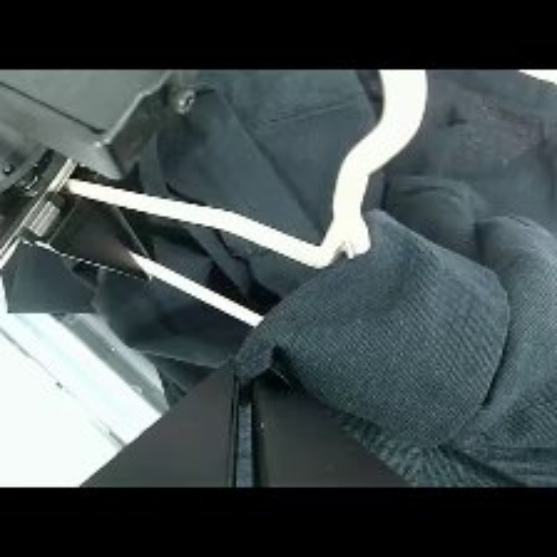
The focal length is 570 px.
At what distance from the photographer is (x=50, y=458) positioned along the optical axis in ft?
1.572

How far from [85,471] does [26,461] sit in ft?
0.170

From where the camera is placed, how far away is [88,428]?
0.481m

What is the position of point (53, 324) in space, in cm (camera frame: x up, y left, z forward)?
(-1.3, 16.1, 48.8)

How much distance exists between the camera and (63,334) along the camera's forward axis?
488 millimetres

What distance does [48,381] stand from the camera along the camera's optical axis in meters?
0.485

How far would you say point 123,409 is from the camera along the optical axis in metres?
0.481

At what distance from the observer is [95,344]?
1.597 ft

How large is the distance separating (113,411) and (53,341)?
0.258 ft

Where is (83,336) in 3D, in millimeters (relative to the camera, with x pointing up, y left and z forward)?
(-24, 135, 487)

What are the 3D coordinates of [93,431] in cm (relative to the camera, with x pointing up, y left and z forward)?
(-10.3, 12.5, 48.1)

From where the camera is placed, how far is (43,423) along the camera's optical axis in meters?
0.483

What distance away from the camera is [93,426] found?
48.2 centimetres

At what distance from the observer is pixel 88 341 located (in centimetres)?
48.7
